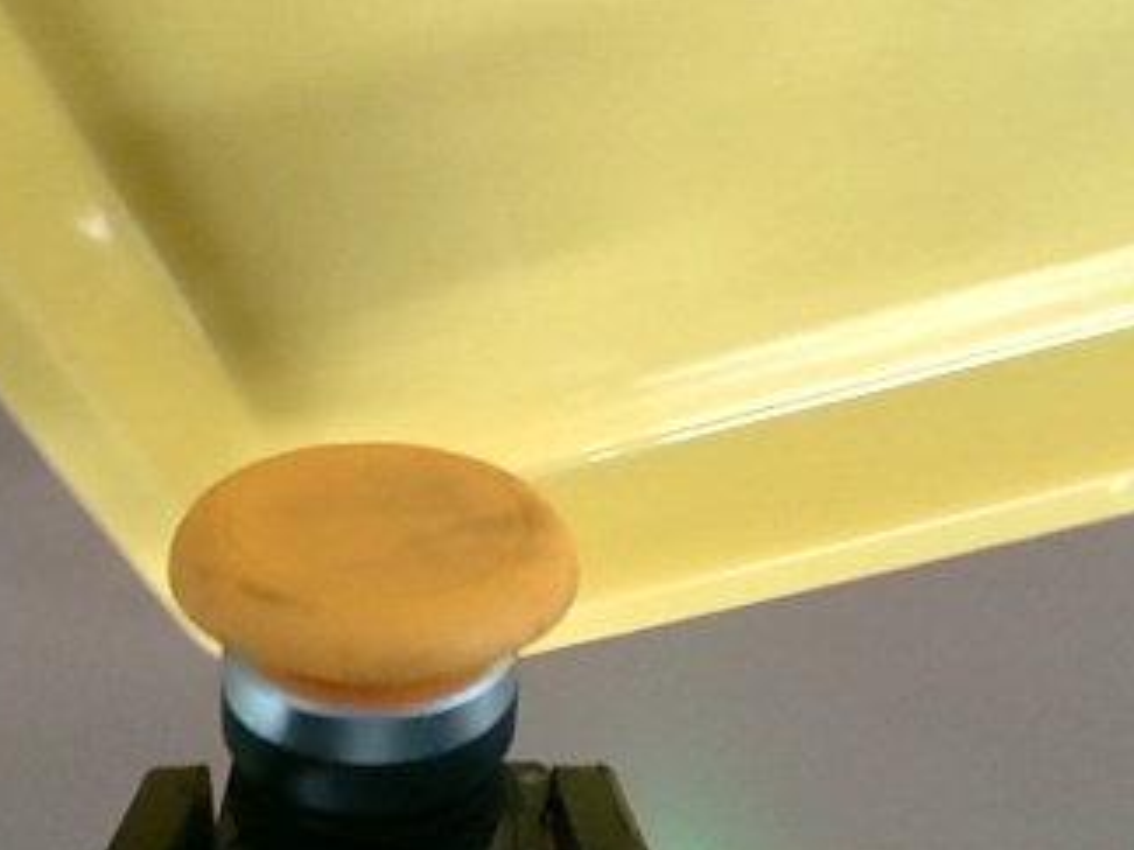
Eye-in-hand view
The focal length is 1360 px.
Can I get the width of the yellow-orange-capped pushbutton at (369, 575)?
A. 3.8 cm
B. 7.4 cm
A.
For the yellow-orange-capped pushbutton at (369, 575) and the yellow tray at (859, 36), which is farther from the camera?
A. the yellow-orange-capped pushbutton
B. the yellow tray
B.
